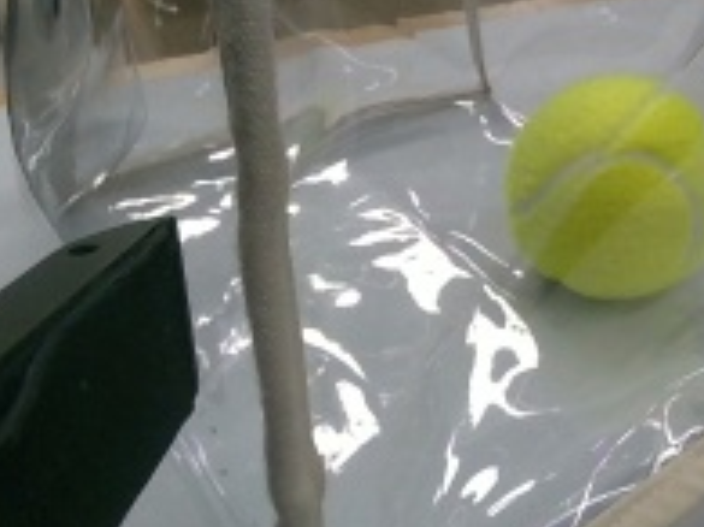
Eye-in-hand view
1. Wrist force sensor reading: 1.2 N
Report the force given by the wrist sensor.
1.2 N
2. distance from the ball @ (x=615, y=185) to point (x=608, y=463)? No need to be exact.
8 centimetres
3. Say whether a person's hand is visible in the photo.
No, there is no hand in view.
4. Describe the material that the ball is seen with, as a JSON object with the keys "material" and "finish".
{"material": "clear plastic", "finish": "shiny"}
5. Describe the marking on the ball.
A pale curved seam line
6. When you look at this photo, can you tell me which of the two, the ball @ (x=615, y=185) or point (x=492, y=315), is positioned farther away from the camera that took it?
point (x=492, y=315)
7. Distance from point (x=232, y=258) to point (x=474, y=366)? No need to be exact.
10 centimetres
